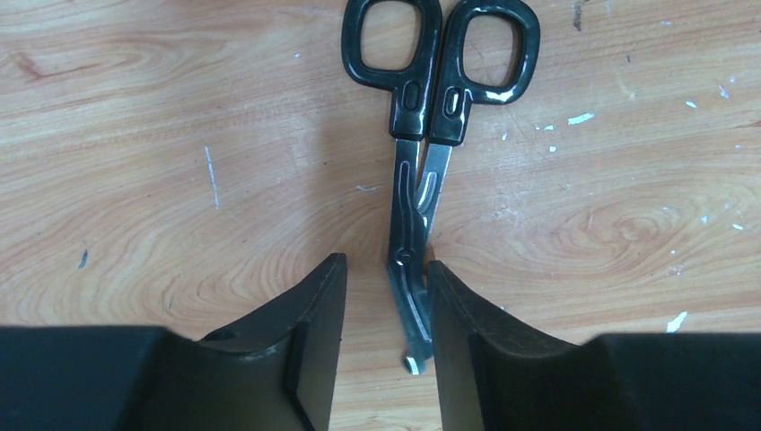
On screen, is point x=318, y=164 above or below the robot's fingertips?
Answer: above
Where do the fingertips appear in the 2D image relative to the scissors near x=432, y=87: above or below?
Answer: below
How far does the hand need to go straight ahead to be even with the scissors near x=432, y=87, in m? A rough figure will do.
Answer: around 0.03m
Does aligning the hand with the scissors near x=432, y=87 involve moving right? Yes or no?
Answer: yes
